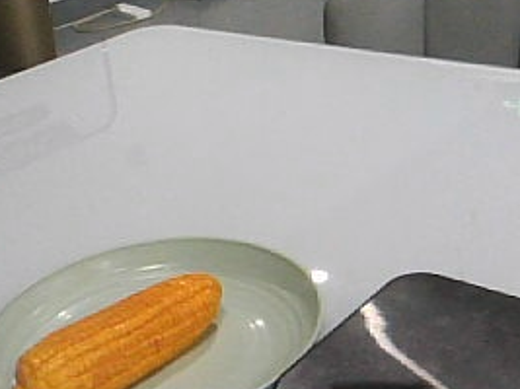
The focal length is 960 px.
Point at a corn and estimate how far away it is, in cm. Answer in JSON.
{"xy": [88, 360], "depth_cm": 50.0}
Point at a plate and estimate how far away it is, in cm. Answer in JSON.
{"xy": [271, 302], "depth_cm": 59.0}
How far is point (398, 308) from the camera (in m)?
0.517
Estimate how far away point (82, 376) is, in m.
0.498
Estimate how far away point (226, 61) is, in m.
1.085
